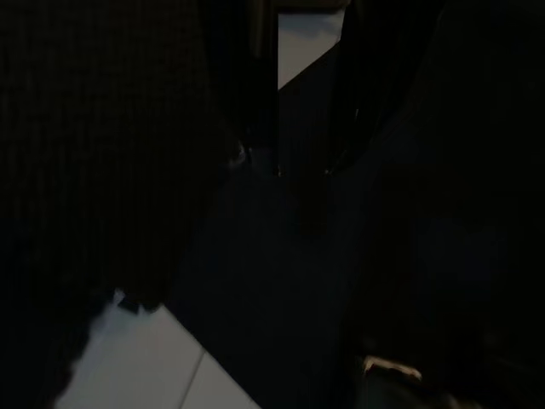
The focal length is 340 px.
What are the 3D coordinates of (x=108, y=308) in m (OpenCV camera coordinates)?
(-0.270, 0.161, 0.545)

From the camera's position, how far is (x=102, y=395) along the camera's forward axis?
490 mm

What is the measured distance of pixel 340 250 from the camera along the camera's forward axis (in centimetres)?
62.3

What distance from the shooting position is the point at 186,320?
1.787ft

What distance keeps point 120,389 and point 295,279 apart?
31.7 centimetres

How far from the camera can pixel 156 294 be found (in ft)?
1.843

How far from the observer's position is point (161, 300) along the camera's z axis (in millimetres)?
559

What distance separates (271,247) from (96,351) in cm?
32.5

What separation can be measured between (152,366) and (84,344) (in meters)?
0.113

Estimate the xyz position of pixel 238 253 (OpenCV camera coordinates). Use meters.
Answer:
(-0.066, 0.079, 0.613)

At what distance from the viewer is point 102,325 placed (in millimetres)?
532

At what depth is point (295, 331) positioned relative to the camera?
551mm

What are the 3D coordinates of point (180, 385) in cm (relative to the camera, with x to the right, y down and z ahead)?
(-14.0, 26.3, 50.0)

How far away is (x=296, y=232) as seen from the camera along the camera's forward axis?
63.9 cm

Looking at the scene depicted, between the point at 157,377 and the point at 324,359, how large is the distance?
0.843 ft

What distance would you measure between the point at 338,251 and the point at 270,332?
0.190 meters

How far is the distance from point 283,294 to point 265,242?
10.2 cm

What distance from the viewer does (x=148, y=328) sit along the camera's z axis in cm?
53.4
